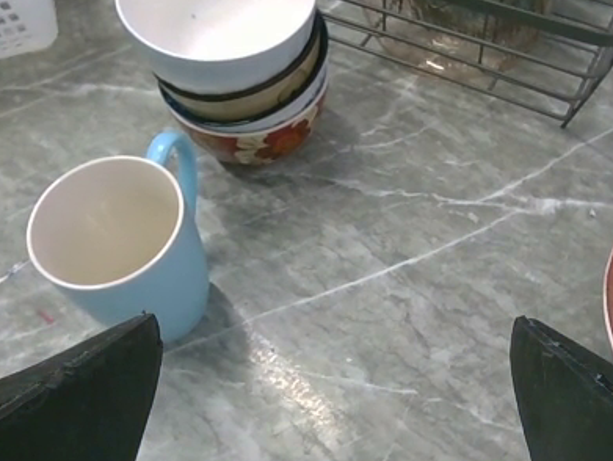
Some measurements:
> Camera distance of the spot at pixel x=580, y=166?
44.3 cm, roughly.
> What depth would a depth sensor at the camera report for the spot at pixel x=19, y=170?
It's about 48.9 cm away.
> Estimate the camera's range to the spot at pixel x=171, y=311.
It's 35.8 cm away.
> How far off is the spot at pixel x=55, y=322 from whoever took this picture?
It's roughly 41.6 cm from the lens.
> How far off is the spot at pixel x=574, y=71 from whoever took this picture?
45.9 cm.
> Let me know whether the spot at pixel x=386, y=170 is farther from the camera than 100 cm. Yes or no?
no
